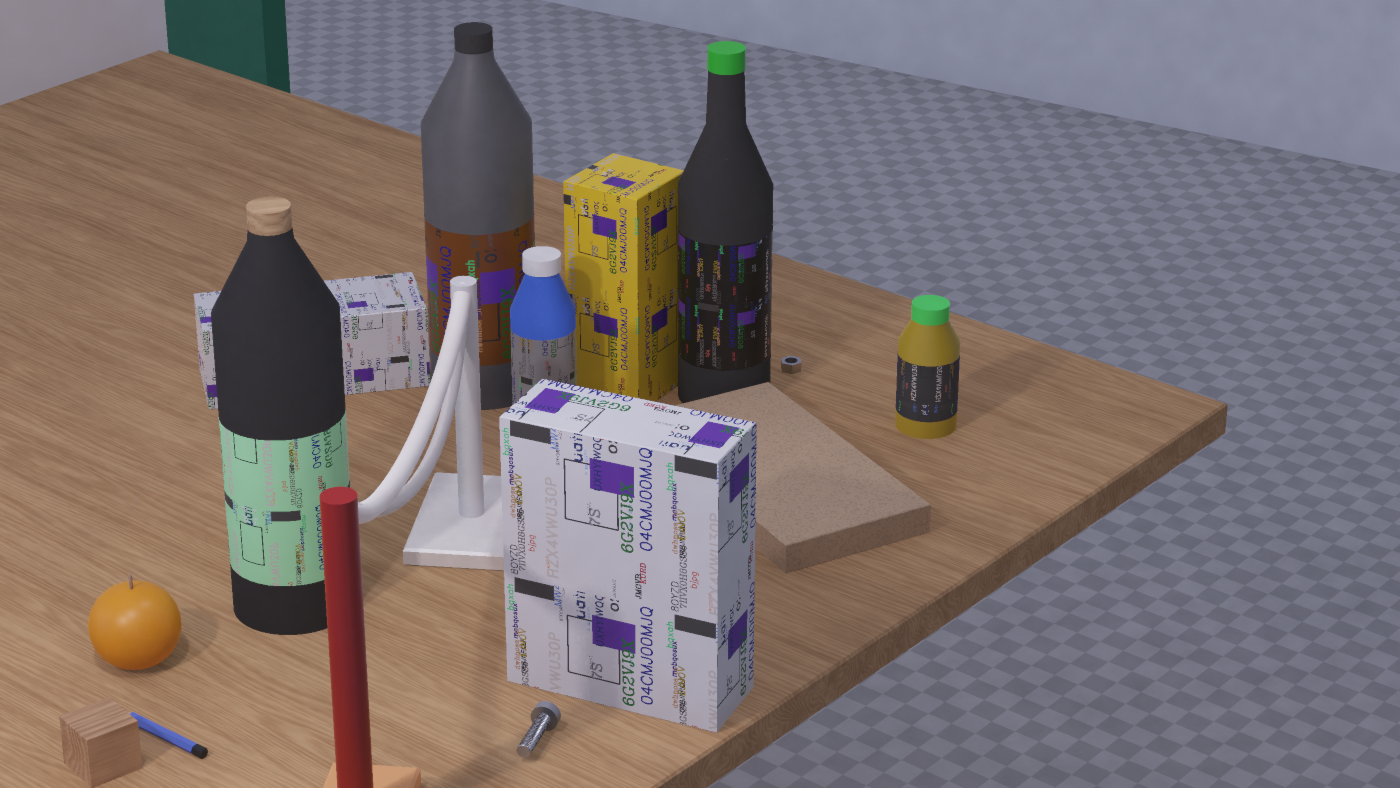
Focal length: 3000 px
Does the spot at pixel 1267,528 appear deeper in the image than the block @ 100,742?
yes
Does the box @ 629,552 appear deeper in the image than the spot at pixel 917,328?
no
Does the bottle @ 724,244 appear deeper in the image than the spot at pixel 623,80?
no
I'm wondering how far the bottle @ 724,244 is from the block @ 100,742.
about 68 centimeters
